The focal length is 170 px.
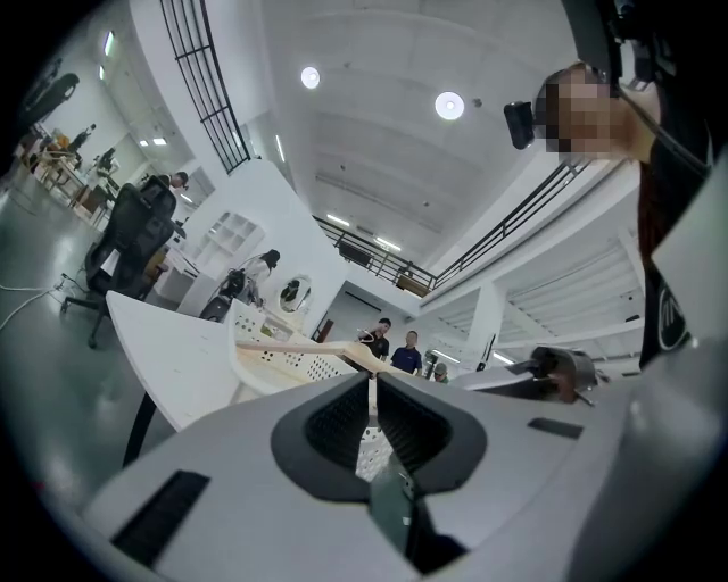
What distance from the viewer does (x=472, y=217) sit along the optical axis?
4275 mm

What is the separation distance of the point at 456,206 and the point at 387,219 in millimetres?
2715

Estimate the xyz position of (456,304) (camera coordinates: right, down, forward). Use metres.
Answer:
(1.557, 0.252, 2.809)

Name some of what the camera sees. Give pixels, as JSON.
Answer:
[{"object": "hanger", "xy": [297, 346]}]

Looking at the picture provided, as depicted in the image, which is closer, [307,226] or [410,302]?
[307,226]

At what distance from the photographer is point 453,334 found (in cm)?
455.8

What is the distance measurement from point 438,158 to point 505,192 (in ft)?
6.641

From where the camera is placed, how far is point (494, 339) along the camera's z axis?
1.515 m

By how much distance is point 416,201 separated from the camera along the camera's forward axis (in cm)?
523.3

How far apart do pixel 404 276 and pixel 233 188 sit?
186.12 inches

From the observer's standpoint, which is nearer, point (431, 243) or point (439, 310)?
point (439, 310)

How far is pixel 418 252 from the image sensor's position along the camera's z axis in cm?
715.4

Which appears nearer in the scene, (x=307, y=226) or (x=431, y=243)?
(x=307, y=226)

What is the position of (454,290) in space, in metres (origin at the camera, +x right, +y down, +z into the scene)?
(1.519, 0.013, 2.827)

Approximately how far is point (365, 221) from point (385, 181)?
219.6 cm

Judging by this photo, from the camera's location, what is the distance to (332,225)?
15.884ft

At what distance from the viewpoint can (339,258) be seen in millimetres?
2853

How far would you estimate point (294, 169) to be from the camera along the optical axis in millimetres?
4984
